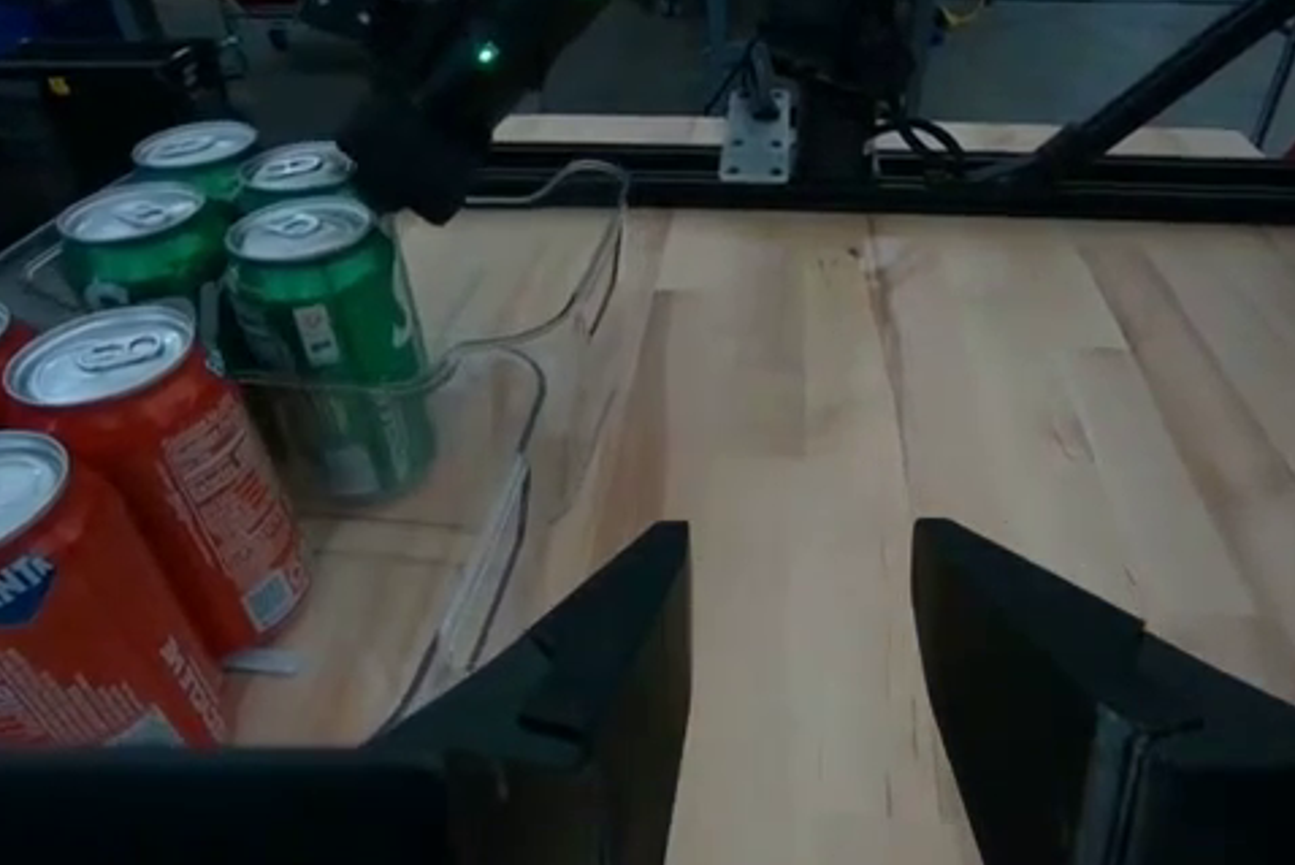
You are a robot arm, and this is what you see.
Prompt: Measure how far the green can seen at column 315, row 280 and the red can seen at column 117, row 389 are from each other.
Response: 0.083 meters

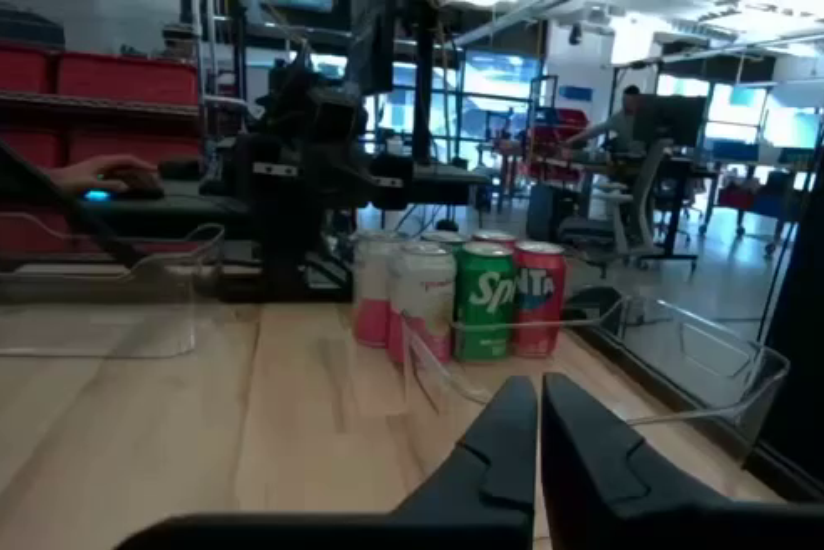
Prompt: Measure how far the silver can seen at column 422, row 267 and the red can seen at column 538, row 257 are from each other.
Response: 0.129 meters

